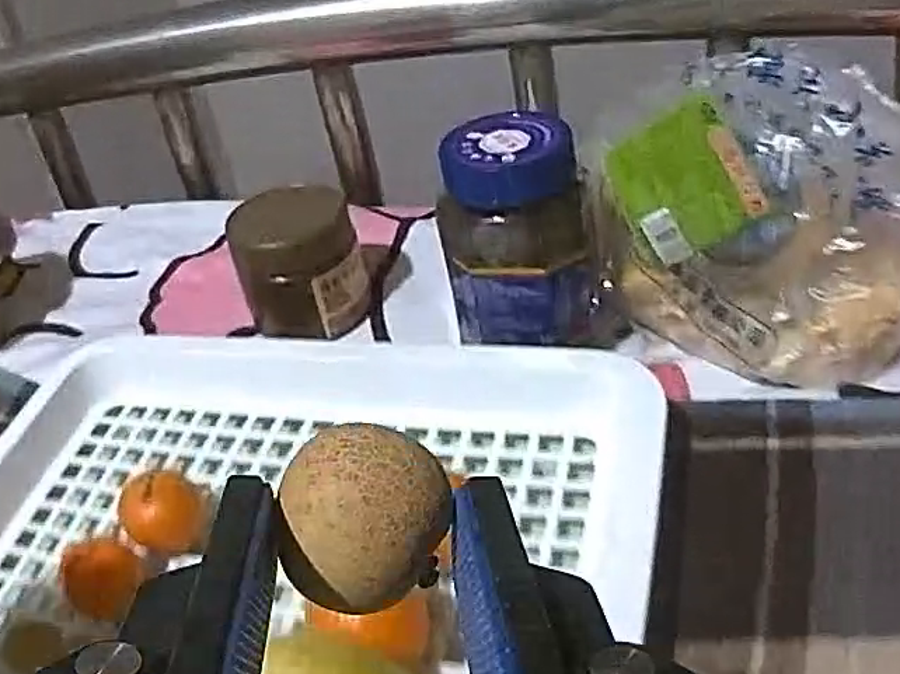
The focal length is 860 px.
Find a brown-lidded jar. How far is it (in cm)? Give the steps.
Position in the image: (293, 245)
Edges: (240, 284), (357, 245)
Size in pixels = sqrt((357 - 240)^2 + (284 - 245)^2) = 123 px
Physical size: about 6.9 cm
Distance = focal length * physical size / size in pixels = 860 * 6.9 / 123 = 48.2 cm
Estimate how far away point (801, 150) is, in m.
0.338
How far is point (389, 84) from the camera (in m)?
1.748
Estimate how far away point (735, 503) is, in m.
0.328
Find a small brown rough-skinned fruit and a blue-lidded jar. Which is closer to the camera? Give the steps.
Small brown rough-skinned fruit: at (363, 492), depth: about 11.7 cm
Blue-lidded jar: at (512, 213), depth: about 37.6 cm
Compare the depths: 11.7 < 37.6
Closer: small brown rough-skinned fruit
